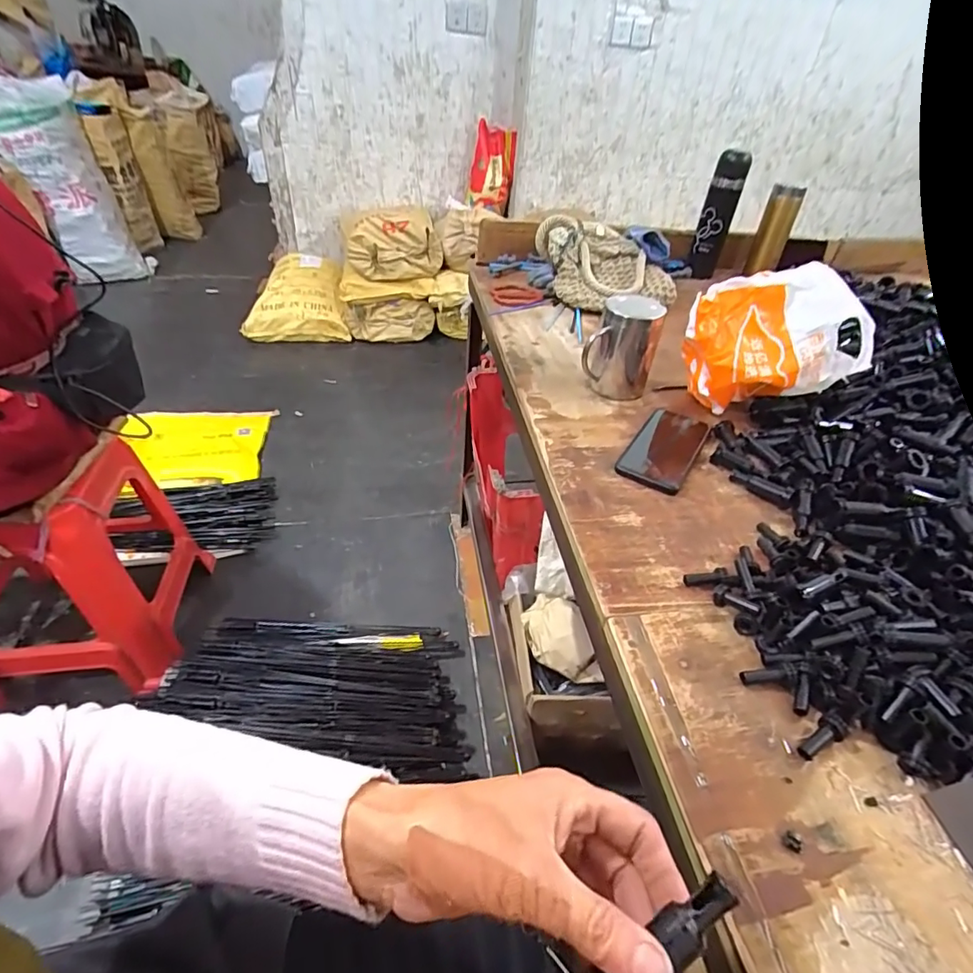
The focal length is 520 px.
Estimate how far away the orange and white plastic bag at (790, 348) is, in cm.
65.8
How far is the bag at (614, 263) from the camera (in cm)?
98.0
